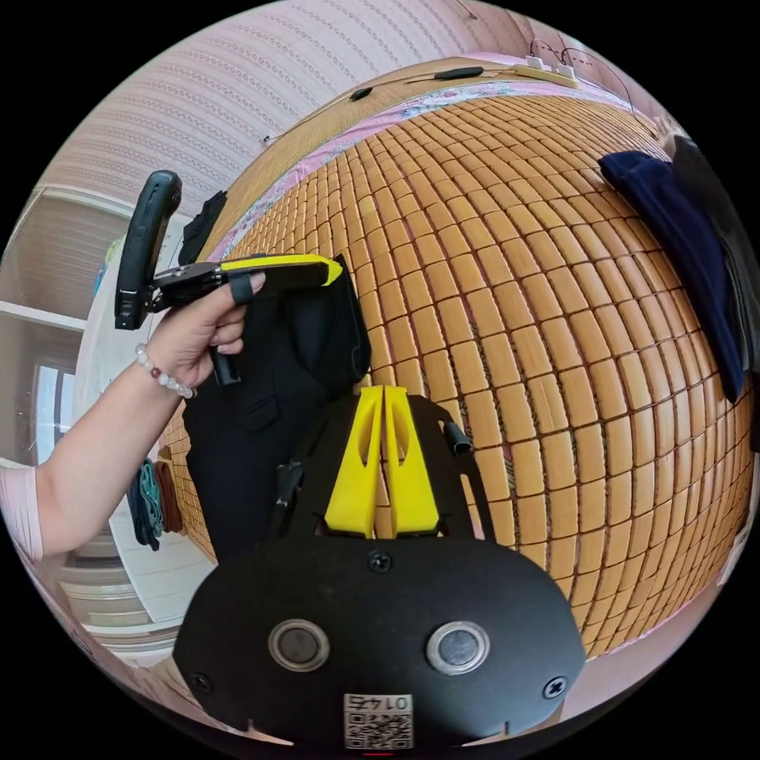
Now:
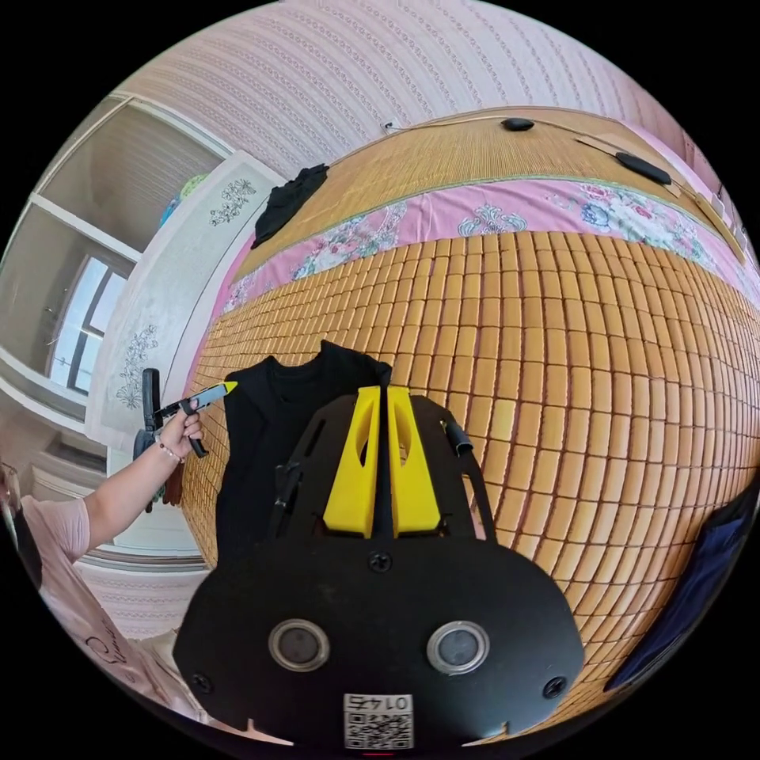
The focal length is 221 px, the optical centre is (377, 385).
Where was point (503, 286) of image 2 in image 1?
[356, 172]
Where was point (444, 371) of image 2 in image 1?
[326, 236]
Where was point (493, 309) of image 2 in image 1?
[351, 186]
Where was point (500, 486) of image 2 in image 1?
[394, 269]
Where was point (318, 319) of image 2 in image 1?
hidden
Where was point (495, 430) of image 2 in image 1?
[373, 240]
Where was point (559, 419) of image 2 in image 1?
[421, 205]
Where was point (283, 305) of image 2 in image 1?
hidden
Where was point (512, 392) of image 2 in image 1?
[377, 213]
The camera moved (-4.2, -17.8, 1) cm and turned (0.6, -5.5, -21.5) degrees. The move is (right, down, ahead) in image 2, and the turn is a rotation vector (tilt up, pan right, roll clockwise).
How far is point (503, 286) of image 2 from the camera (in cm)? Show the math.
Same point in image 1: (356, 172)
Lens distortion: too large to triangulate
Depth by eye ≈ 22.4 cm
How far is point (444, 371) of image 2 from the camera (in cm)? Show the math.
Same point in image 1: (326, 236)
Lens distortion: too large to triangulate
Depth by eye ≈ 23.4 cm
